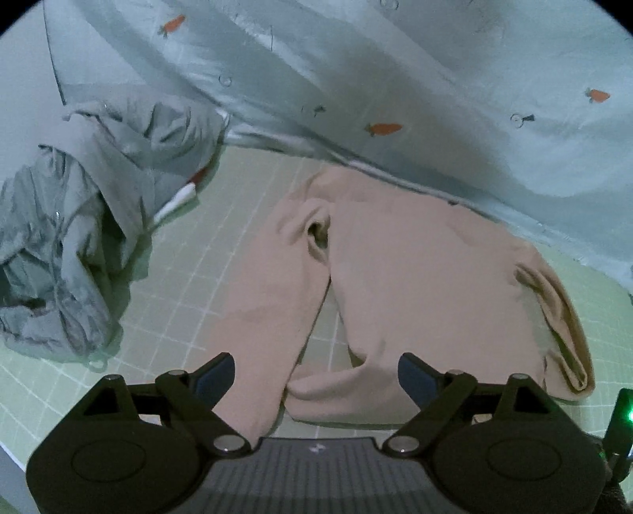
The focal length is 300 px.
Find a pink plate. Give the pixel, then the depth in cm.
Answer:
No pink plate in view, so I can't say.
